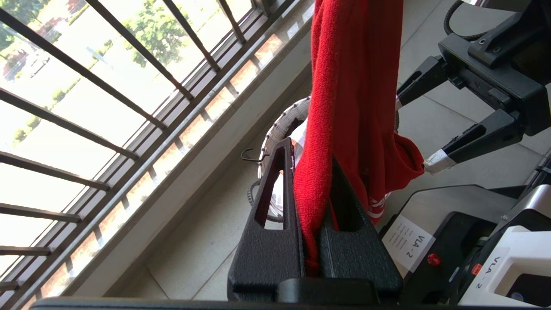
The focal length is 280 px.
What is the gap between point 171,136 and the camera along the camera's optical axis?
0.917 meters

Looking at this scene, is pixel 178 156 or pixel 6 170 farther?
pixel 178 156

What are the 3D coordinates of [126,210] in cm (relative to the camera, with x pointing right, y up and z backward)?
(-48.1, -16.5, -89.1)

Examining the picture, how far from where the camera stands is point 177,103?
90.5cm

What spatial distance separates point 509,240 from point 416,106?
0.712 metres

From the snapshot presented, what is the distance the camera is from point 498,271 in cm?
41.8

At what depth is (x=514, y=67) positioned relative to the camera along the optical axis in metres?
0.218

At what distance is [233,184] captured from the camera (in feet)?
3.718

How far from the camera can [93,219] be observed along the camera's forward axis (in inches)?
34.69

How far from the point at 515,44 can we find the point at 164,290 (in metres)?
1.200

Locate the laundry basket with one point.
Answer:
(279,128)

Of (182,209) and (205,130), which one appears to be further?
(182,209)

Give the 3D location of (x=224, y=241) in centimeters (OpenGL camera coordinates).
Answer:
(-19.9, -31.4, -106.7)

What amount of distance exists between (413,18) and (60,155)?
4.431 ft

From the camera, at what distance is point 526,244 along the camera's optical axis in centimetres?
39.5

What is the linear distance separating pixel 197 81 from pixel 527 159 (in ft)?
3.605

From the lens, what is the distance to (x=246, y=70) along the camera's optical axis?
955 millimetres
